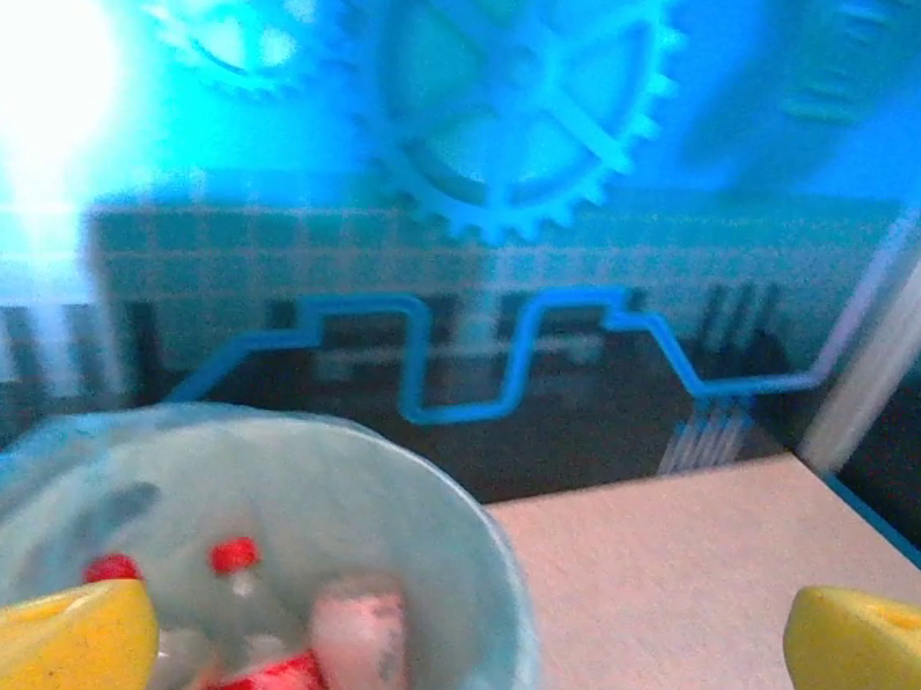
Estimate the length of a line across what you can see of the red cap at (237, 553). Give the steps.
Real span ≈ 3.0 cm
Endpoints: (210, 562), (256, 547)
Span in pixels = √((256 − 210)² + (562 − 547)²) = 48 px
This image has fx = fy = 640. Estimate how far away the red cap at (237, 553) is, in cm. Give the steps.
Distance from the camera = focal length × real span / span in pixels = 640 × 3.0 / 48 = 40.0 cm
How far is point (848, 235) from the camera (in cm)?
72.5
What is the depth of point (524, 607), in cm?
31.1
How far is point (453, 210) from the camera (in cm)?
54.5
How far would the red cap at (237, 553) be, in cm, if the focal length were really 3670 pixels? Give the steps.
Distance from the camera = focal length × real span / span in pixels = 3670 × 3.0 / 48 = 229.4 cm
